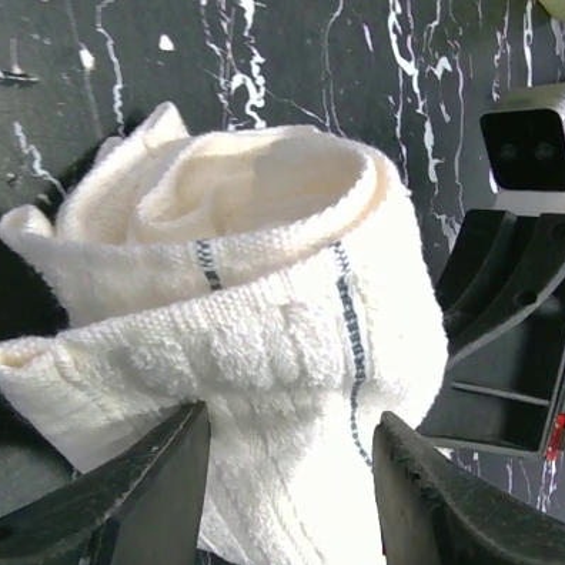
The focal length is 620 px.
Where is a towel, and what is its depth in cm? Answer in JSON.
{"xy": [228, 263], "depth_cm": 12.3}
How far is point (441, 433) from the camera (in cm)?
23.3
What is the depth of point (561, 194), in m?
0.27
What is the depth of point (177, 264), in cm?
12.6
